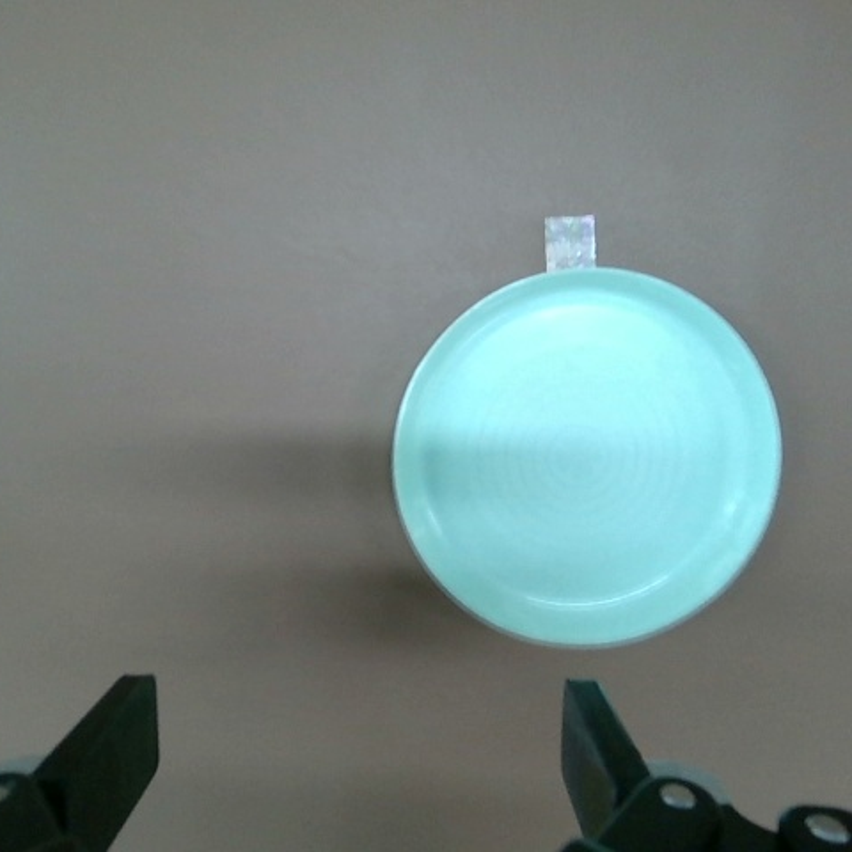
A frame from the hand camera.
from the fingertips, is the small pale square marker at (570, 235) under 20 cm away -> No
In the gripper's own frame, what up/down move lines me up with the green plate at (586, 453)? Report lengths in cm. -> The up/down move of the end effector in its own frame that lines it up with the green plate at (586, 453) is 3.6 cm up.
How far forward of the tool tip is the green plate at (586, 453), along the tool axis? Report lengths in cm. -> The approach depth from the fingertips to the green plate at (586, 453) is about 18.6 cm.
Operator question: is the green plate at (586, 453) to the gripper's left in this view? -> No
